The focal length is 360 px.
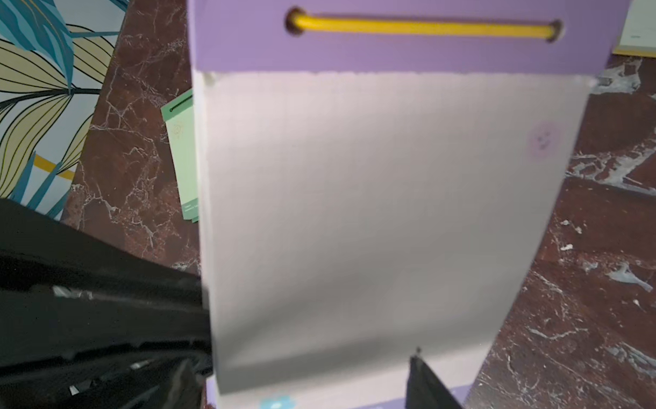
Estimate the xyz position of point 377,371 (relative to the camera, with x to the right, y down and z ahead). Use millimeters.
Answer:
(14, 48, 119)

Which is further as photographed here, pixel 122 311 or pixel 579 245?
pixel 579 245

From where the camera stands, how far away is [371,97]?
0.230ft

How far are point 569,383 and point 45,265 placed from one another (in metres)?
0.349

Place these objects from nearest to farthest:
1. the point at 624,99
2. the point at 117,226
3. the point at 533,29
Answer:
the point at 533,29
the point at 624,99
the point at 117,226

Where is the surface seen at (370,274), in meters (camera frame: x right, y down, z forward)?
(0.010, 0.016, 0.095)

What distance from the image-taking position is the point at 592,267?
298 mm

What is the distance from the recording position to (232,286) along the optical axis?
85mm

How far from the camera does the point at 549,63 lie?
0.079 m

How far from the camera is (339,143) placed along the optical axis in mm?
73

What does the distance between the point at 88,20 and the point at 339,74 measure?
0.641m

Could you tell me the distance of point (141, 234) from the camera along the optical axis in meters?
0.475

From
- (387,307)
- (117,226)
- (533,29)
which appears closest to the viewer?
(533,29)

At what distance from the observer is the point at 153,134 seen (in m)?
0.475

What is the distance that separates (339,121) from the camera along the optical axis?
7.1 cm

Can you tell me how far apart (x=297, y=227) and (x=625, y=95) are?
0.326 m

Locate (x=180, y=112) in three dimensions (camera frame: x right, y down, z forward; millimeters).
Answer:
(-188, -109, 436)

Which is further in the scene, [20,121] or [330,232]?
[20,121]

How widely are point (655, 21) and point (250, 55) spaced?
0.346 m

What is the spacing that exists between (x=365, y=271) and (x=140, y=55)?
0.537 m

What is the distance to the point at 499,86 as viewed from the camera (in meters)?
0.078

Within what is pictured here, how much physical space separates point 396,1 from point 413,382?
81mm

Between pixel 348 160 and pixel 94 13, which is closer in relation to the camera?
pixel 348 160
